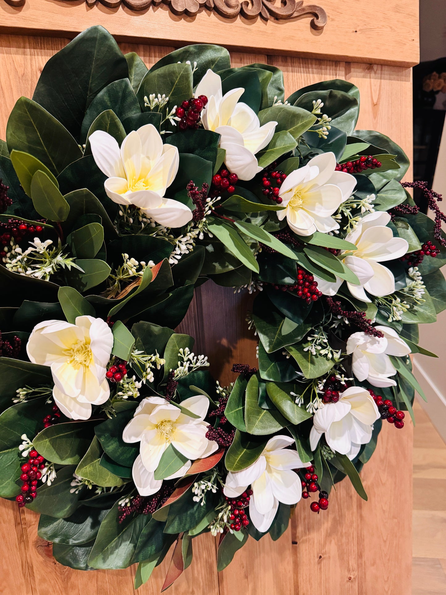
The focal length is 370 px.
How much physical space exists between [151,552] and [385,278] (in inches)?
28.9

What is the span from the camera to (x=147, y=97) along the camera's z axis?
64 centimetres

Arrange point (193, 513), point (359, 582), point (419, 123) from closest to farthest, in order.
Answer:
1. point (193, 513)
2. point (359, 582)
3. point (419, 123)

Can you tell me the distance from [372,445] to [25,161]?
912 mm

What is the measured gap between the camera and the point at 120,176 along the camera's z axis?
1.91ft

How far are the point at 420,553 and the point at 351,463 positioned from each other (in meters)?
1.24

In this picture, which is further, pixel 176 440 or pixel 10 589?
pixel 10 589

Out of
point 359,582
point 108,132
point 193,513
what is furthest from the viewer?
point 359,582

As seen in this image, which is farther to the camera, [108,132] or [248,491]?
[248,491]

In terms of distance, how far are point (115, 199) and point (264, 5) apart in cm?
60

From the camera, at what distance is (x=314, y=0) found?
834mm

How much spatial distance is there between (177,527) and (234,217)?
24.1 inches

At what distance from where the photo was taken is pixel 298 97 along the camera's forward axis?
2.58 ft

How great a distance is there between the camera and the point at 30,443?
620mm

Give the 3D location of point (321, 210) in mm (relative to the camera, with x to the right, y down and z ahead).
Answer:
(184, -163, 697)

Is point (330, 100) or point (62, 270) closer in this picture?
point (62, 270)

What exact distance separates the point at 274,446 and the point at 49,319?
1.64 feet

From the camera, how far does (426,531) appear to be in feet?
5.35

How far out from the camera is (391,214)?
0.86 meters

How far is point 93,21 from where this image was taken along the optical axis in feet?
2.33

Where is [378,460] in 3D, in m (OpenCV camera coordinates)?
(0.44, 0.47, 1.07)

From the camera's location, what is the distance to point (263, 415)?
75cm

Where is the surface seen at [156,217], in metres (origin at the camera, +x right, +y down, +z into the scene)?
(-0.10, -0.12, 0.58)
